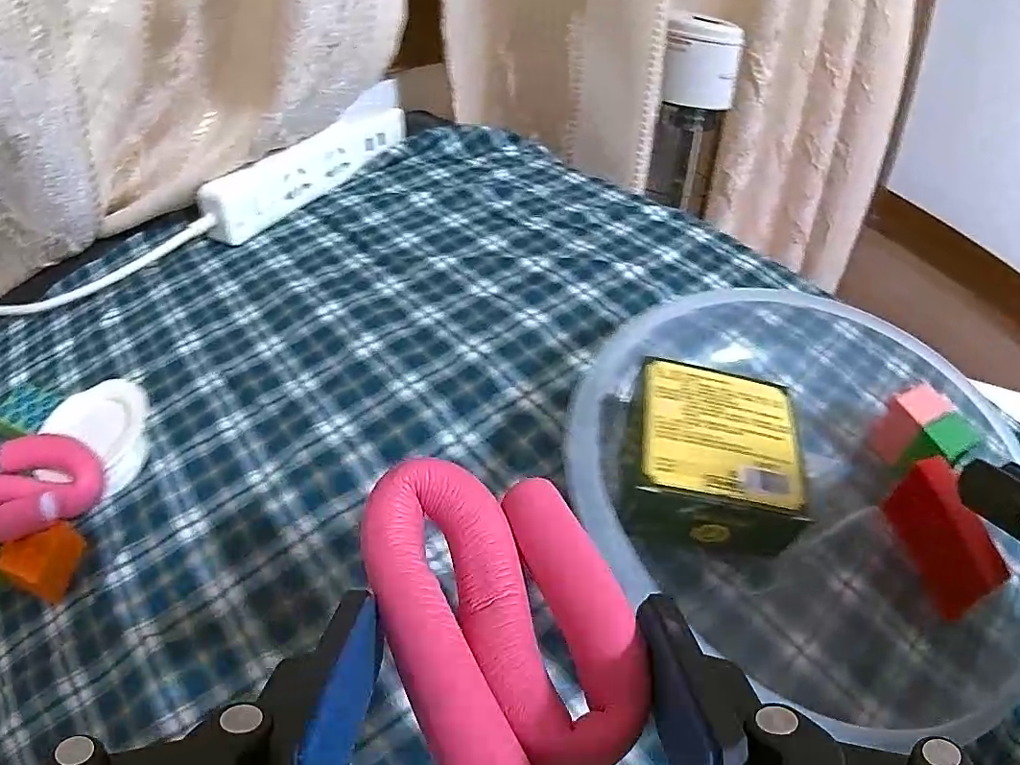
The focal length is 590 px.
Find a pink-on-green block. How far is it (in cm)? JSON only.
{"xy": [916, 408], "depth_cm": 22.1}
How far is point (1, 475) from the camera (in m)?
0.19
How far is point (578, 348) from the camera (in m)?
0.29
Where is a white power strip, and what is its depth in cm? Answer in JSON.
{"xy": [255, 196], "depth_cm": 35.5}
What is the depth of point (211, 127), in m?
0.36
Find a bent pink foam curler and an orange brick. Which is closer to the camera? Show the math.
Bent pink foam curler: at (490, 711), depth ≈ 9.7 cm
Orange brick: at (36, 563), depth ≈ 18.1 cm
Depths: 9.7 < 18.1
Answer: bent pink foam curler
